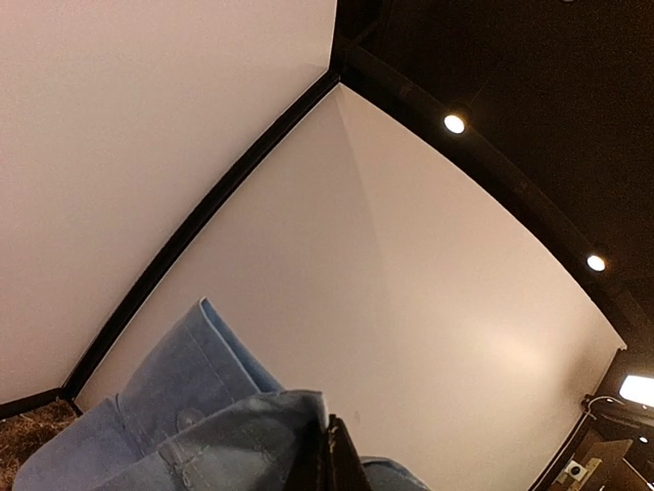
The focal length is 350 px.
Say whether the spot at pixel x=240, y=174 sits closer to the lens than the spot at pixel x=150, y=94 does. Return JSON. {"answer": false}
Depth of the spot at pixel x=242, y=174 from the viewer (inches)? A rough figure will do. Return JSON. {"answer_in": 28}
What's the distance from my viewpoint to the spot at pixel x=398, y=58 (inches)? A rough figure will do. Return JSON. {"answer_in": 104}
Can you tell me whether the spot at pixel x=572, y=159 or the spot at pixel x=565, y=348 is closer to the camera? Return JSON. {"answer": "spot at pixel x=565, y=348"}
